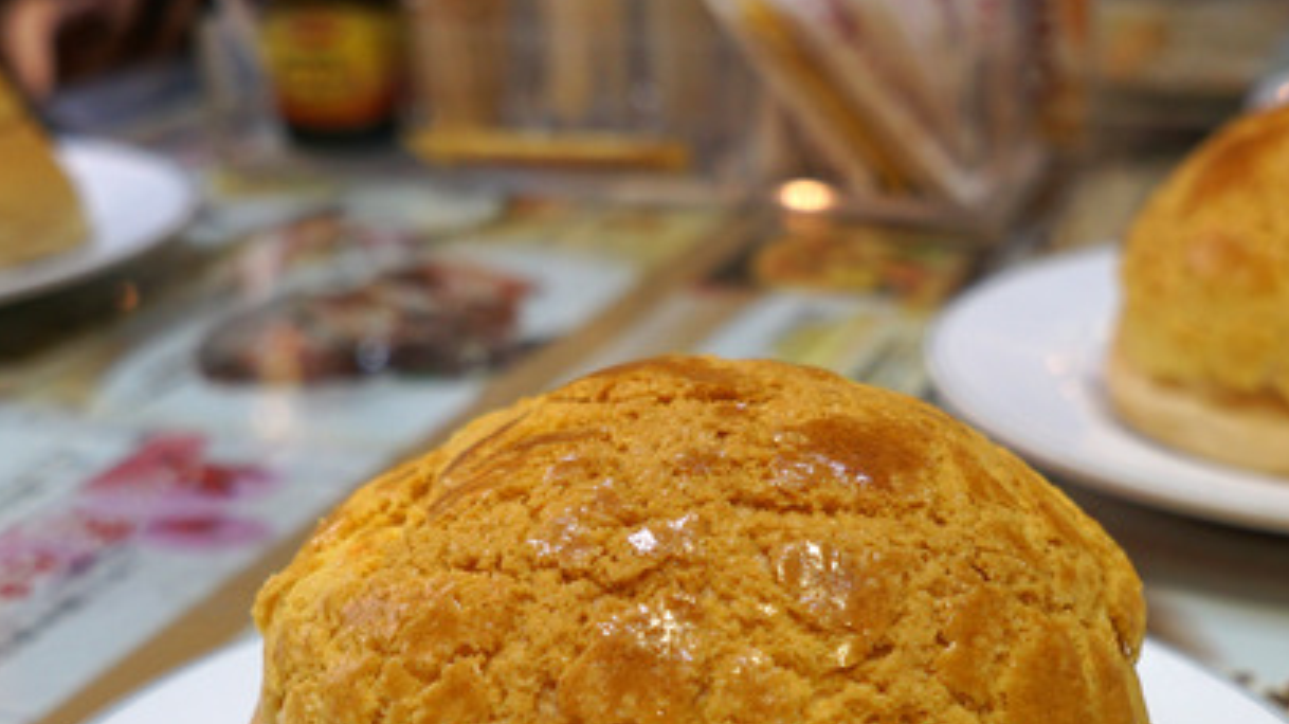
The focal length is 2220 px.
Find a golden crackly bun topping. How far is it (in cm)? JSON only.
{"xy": [709, 658], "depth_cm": 24.7}
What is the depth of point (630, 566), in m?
0.252
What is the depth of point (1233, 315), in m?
0.401
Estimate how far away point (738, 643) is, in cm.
24.7
